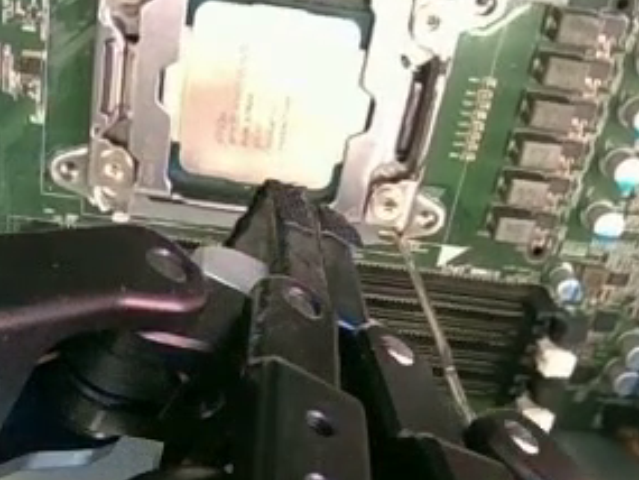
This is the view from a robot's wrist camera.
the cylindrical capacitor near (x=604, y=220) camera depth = 9 inches.
